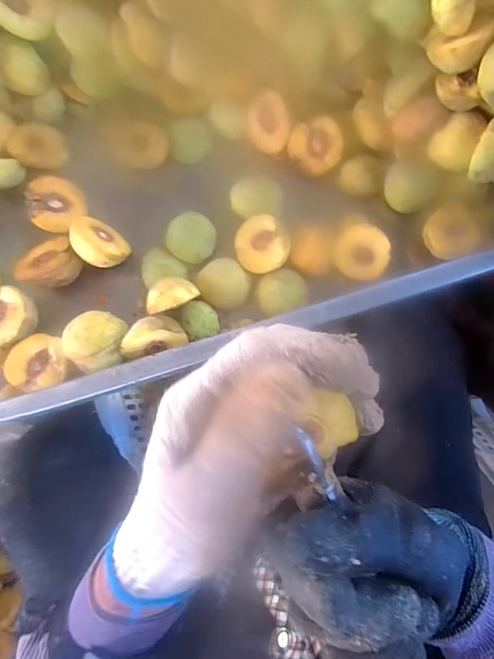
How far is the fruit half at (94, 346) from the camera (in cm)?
37.7
